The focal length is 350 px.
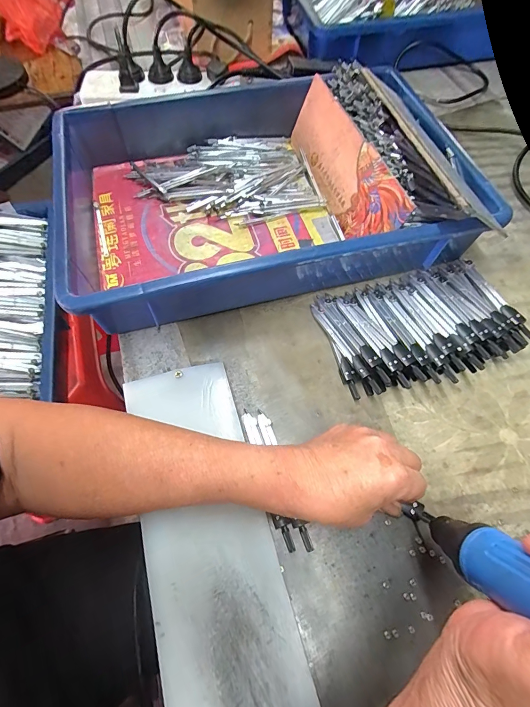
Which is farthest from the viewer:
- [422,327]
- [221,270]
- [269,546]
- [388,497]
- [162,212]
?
[162,212]

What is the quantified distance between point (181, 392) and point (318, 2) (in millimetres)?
630

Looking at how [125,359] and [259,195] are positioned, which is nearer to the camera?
[125,359]

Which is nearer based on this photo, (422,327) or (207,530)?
(207,530)

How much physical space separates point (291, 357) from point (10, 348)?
14.26 inches

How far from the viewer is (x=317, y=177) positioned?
0.44 meters

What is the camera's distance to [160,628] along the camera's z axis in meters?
0.24

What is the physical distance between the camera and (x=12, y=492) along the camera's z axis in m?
0.22

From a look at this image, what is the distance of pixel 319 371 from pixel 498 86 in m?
0.56

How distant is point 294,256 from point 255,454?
0.559 ft

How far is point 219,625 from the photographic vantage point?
24.1 centimetres

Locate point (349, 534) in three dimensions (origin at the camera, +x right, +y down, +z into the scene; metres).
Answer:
(0.066, 0.143, 0.277)

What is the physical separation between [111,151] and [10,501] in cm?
41.5

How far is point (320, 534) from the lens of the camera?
0.909 feet

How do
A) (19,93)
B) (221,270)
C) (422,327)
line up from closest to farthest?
(221,270)
(422,327)
(19,93)

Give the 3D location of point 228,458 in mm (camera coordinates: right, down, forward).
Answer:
(-24, 71, 238)

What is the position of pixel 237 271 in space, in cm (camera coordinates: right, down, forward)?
(-2.3, -7.0, 30.1)

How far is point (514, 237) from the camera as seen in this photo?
416 millimetres

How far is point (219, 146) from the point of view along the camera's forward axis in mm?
444

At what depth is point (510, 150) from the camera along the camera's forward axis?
0.48 metres

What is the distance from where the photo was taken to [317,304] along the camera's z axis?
36.5cm

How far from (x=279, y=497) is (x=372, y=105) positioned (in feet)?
1.32
